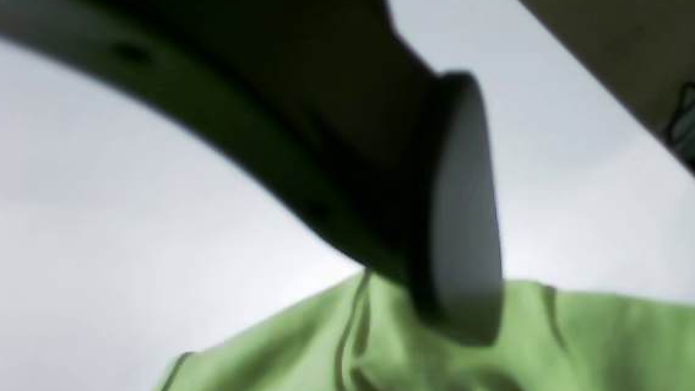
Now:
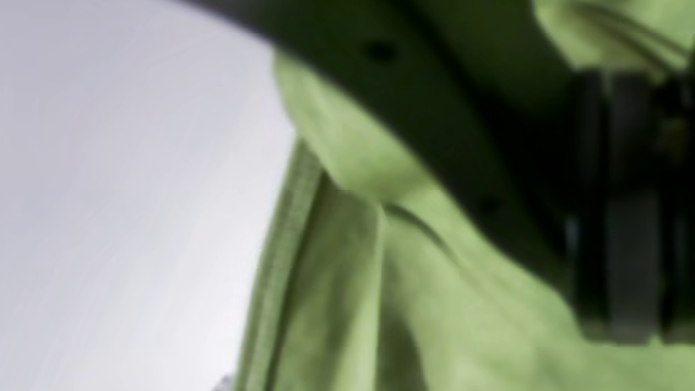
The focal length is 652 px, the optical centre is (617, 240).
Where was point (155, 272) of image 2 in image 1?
[109, 360]
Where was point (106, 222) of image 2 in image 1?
[104, 298]
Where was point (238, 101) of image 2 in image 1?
[202, 273]
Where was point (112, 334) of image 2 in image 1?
[72, 384]
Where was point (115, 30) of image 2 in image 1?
[172, 155]
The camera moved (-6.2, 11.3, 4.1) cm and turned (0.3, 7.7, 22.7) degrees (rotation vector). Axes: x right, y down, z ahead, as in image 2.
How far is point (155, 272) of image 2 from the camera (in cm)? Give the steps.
In image 1: (109, 360)
Lens distortion: too large to triangulate
Depth ≈ 18.1 cm
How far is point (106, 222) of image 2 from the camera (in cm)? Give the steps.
In image 1: (104, 298)
Lens distortion: too large to triangulate
Depth ≈ 19.4 cm
